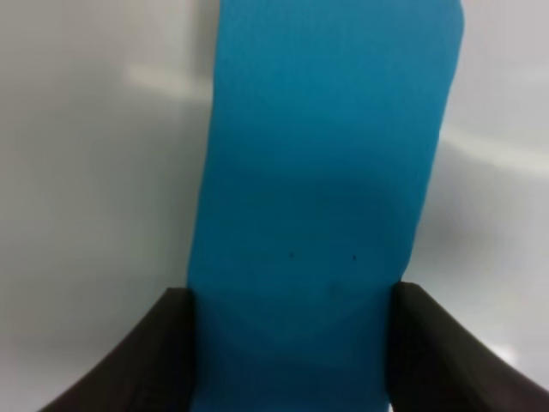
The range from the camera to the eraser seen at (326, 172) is 11 cm.
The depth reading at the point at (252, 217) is 11 cm.
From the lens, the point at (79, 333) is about 12 cm away.
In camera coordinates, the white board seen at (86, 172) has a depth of 11 cm.
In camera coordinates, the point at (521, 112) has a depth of 11 cm.
